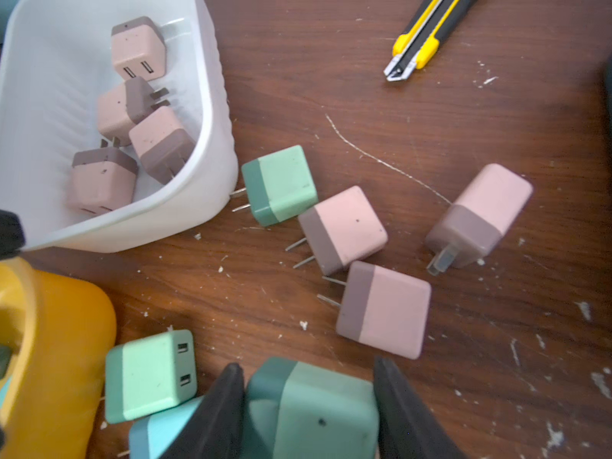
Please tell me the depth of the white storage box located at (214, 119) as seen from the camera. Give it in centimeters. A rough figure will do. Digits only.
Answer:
17
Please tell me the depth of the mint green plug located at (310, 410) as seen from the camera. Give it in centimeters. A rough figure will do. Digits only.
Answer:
9
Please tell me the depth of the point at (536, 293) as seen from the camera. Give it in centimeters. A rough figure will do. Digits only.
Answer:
17
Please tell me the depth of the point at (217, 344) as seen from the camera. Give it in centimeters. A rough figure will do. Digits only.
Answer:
18
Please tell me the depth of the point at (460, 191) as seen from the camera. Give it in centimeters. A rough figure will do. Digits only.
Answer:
19
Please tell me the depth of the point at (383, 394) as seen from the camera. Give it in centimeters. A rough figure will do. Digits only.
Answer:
8
